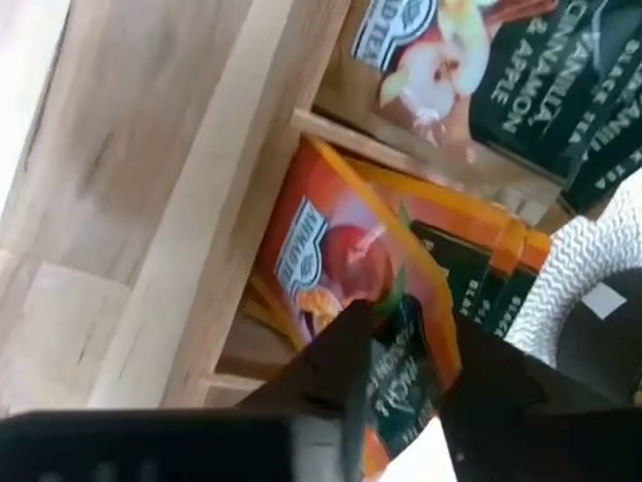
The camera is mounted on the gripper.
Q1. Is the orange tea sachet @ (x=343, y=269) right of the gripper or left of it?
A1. left

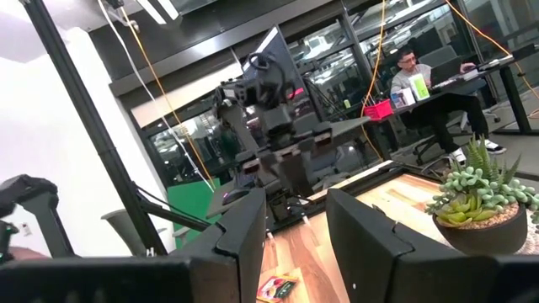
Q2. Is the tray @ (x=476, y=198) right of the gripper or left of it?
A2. right

